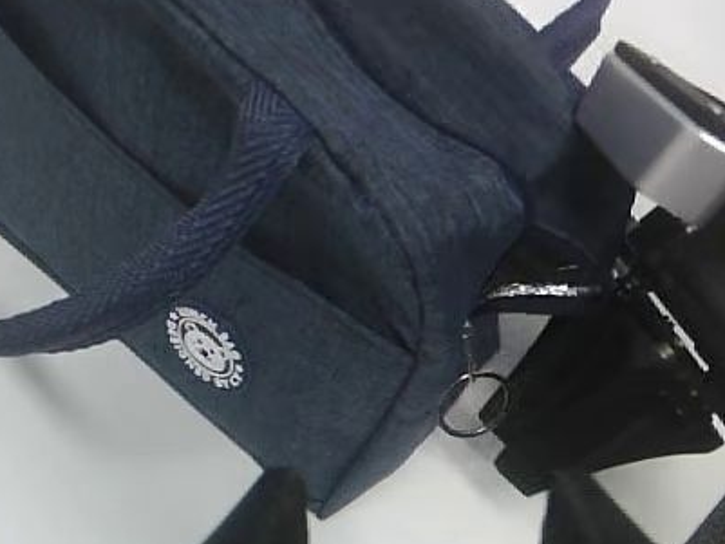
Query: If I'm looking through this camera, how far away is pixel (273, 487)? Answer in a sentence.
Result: I'd say 0.110 m.
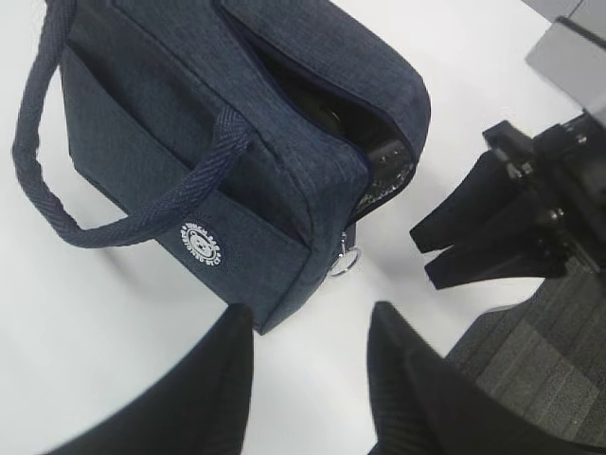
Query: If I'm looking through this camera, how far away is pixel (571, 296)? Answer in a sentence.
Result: I'd say 1.376 m.
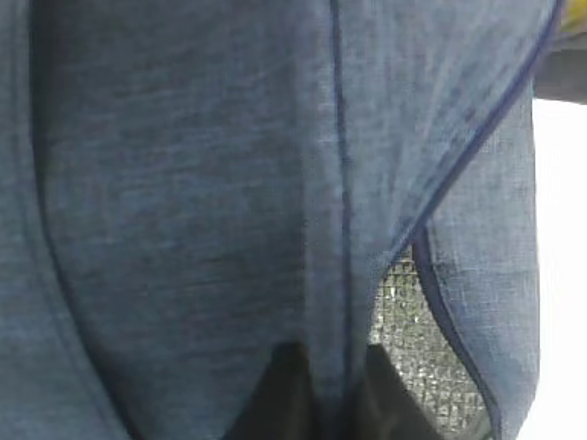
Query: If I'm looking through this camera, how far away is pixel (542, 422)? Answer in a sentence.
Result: I'd say 0.418 m.
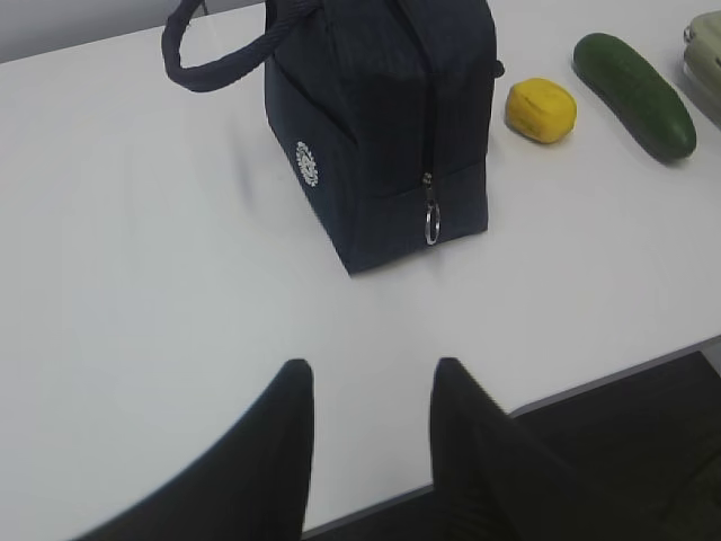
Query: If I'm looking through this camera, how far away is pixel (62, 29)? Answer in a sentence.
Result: I'd say 0.685 m.
